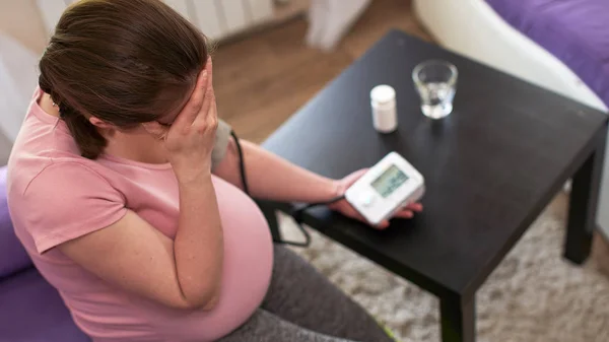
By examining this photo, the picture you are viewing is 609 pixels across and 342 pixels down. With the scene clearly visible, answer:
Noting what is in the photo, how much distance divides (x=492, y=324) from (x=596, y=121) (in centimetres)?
50

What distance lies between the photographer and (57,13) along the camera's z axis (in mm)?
1984

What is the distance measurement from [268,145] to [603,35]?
75 cm

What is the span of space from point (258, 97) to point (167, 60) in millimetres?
1441

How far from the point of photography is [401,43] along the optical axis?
1.60 meters

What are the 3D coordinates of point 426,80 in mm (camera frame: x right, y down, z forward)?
(260, -192, 1469)

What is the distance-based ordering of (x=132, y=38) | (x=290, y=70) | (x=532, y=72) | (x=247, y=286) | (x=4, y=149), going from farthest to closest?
(x=290, y=70), (x=532, y=72), (x=4, y=149), (x=247, y=286), (x=132, y=38)

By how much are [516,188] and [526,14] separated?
22.6 inches

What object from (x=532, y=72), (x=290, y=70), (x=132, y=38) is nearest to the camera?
(x=132, y=38)

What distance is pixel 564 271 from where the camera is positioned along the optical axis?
162 cm

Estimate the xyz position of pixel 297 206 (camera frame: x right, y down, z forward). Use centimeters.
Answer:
(-1, 7, 131)

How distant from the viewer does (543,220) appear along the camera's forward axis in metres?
1.72

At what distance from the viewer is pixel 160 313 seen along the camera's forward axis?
1.01 metres

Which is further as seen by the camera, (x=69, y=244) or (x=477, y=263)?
(x=477, y=263)

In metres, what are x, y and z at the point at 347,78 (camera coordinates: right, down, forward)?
(0.10, -0.21, 1.55)

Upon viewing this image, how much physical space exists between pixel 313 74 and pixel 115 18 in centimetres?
151

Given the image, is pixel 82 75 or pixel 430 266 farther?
pixel 430 266

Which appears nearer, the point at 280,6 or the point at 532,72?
the point at 532,72

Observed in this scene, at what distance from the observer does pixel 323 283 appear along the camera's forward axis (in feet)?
4.04

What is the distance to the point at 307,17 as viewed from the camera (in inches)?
97.3

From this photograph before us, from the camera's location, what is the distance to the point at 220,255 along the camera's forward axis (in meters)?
0.96

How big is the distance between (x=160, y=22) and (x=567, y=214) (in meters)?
1.10

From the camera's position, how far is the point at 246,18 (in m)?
2.27
